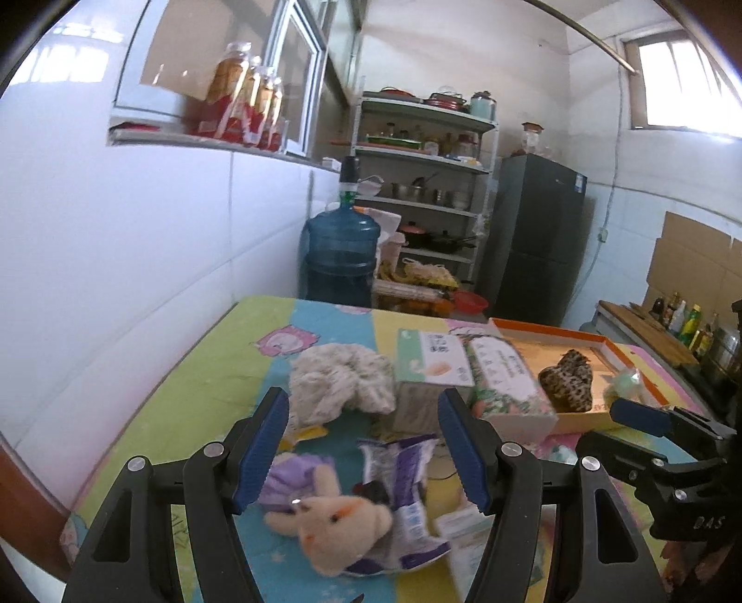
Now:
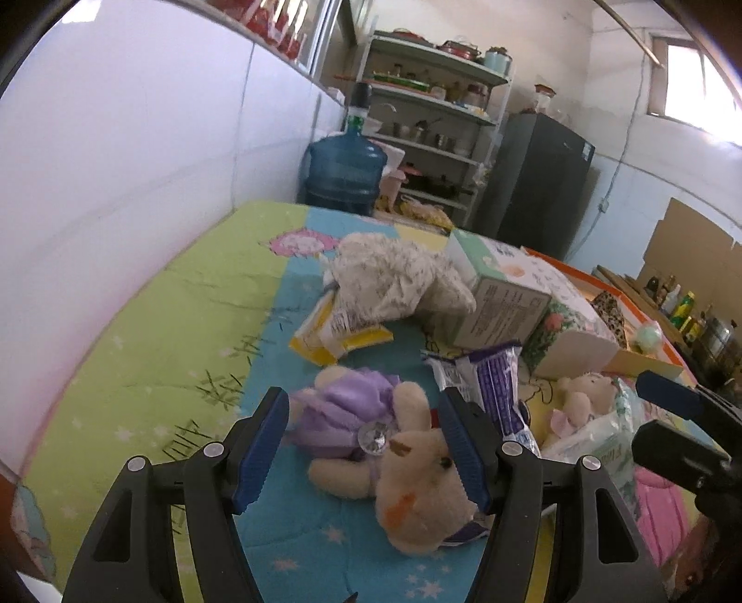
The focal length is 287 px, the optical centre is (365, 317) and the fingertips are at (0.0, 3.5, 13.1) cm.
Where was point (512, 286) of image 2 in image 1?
[431, 385]
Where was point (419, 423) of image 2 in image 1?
[328, 492]
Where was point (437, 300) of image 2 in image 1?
[359, 406]
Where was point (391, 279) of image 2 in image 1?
[325, 392]
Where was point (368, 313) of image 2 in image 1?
[306, 419]
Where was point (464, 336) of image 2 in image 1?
[400, 423]
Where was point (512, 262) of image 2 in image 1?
[441, 359]
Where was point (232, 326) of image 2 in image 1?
[224, 418]
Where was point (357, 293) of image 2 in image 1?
[299, 404]
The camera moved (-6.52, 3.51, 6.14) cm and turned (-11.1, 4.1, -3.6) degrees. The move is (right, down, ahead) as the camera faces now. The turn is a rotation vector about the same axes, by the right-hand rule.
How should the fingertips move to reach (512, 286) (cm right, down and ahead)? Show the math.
Match in image 1: (431, 385)
Lens distortion: too large to triangulate
Depth ≈ 17.7 cm
Right of the camera ≈ 10.0 cm
Down from the camera ≈ -2.1 cm
Offset = (right, down, depth) - fingertips = (10.0, -2.1, 17.7) - (0.0, 3.5, 13.1) = (10.0, -5.6, 4.6) cm
Between the fingers? no
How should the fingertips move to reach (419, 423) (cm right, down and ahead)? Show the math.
Match in image 1: (328, 492)
Lens distortion: too large to triangulate
Depth ≈ 11.4 cm
Right of the camera ≈ 2.3 cm
Down from the camera ≈ 4.5 cm
Offset = (right, down, depth) - fingertips = (2.3, 4.5, 11.4) - (0.0, 3.5, 13.1) = (2.3, 1.0, -1.7) cm
Between the fingers? maybe
